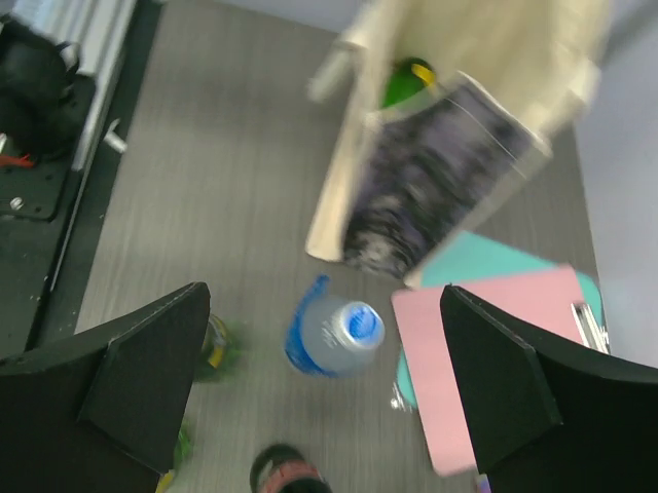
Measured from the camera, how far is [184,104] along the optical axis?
20.94 inches

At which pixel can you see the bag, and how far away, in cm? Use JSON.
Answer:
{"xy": [463, 123], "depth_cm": 28.7}

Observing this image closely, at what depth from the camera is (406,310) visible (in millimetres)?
517

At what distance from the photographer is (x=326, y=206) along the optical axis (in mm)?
532

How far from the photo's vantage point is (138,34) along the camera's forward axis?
1.828 feet

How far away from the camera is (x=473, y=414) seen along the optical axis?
11.6 centimetres

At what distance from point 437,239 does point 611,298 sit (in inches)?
14.44

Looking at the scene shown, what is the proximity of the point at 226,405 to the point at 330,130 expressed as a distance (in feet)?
1.256

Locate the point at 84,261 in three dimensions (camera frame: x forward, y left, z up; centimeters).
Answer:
(45.3, 27.9, -1.7)

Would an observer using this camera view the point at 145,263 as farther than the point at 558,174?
No

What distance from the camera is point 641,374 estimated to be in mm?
67

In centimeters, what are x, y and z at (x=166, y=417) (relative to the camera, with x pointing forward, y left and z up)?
(11.1, 4.6, -4.8)

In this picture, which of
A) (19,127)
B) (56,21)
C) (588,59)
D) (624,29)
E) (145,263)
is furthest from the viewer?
(624,29)

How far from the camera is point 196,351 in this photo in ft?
0.449

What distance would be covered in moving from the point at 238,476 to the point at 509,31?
1.944 feet

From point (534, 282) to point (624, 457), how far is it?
577mm

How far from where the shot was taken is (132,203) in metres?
0.475

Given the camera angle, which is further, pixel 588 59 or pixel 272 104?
pixel 272 104
